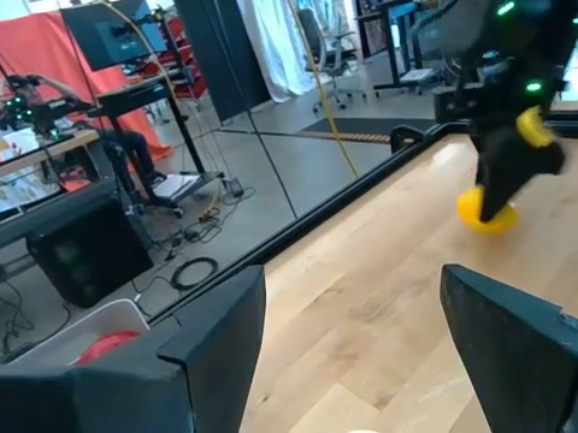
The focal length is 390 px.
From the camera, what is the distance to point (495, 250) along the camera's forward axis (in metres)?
0.408

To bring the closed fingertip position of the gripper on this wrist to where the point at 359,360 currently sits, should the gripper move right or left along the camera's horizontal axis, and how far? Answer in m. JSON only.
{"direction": "right", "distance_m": 0.044}

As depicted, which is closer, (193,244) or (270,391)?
(270,391)

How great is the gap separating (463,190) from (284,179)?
2652 millimetres

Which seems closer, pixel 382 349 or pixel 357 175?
pixel 382 349

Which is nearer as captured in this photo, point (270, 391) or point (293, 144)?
point (270, 391)

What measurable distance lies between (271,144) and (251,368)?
13.391 ft

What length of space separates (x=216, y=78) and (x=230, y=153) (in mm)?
1264

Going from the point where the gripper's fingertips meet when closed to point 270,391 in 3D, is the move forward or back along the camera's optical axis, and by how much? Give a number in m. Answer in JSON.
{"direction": "forward", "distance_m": 0.229}

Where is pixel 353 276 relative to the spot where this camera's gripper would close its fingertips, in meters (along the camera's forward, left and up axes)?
(0.336, -0.057, -0.048)

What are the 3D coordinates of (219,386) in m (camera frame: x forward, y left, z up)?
(0.070, 0.012, -0.031)

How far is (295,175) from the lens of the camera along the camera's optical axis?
3200mm

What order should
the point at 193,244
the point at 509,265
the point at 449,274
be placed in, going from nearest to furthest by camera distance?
the point at 449,274, the point at 509,265, the point at 193,244

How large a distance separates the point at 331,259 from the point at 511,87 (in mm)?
270

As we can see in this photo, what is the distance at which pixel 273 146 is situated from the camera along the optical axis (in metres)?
4.079

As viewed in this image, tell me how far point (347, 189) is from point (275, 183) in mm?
2605

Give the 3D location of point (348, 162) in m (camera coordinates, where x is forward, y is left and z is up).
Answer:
(2.963, -0.459, 0.409)

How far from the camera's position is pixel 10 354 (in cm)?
205.9

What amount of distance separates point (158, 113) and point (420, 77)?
2.995 metres

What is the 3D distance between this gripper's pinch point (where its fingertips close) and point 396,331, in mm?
271

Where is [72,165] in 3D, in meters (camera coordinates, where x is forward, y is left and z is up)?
(2.614, 1.393, 0.331)

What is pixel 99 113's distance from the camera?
8.876 ft

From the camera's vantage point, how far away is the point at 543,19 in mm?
316

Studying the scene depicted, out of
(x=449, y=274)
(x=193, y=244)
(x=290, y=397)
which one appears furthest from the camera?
(x=193, y=244)

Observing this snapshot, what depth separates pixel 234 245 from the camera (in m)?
2.470

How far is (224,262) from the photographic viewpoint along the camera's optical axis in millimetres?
2319

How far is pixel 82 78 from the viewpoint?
11.065ft
